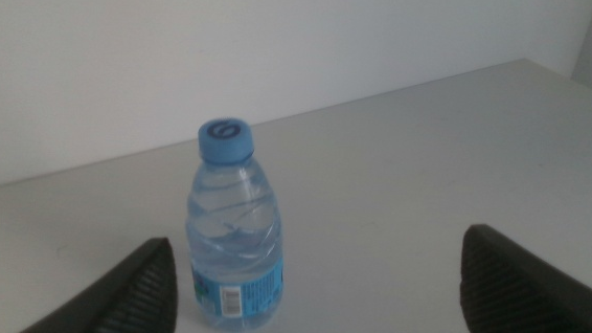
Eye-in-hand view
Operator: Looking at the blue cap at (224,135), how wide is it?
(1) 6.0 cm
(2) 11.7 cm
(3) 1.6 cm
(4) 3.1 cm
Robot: 4
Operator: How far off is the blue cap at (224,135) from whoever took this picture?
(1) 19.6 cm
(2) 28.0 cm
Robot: 2
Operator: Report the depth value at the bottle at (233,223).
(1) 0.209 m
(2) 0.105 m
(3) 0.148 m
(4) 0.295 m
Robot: 4
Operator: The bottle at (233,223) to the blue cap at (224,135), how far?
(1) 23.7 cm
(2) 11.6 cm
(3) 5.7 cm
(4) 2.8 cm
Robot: 3
